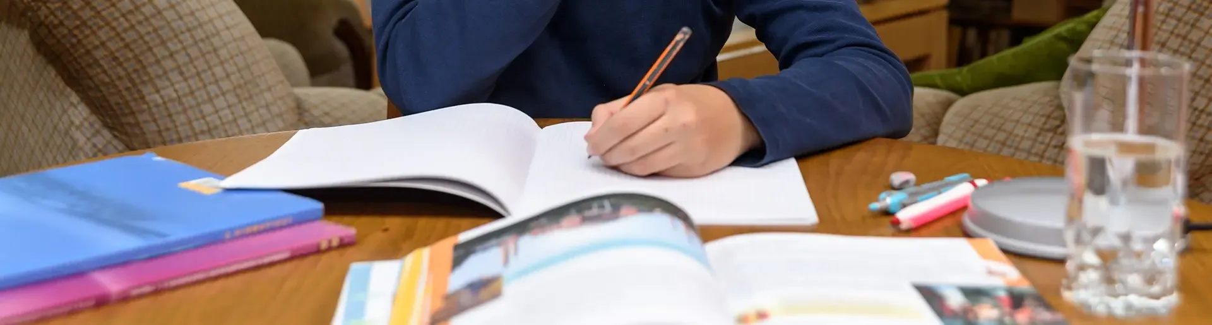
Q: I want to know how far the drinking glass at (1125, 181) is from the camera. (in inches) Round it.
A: 38
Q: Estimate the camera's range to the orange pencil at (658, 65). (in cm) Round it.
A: 125
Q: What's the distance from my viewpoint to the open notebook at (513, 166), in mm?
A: 1210
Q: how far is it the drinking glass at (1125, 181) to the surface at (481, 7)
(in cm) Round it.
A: 65
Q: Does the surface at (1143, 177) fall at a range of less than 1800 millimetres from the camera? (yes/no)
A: Yes
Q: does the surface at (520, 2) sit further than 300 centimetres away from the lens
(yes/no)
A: No
